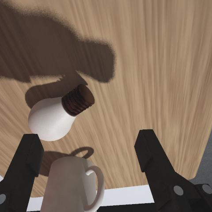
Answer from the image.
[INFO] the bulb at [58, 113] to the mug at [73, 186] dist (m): 0.136
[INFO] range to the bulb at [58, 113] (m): 0.143
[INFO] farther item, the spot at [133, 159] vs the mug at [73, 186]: spot at [133, 159]
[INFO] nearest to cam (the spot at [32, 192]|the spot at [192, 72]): spot at [192, 72]
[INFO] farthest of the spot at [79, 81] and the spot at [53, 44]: spot at [79, 81]
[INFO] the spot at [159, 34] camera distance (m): 0.144
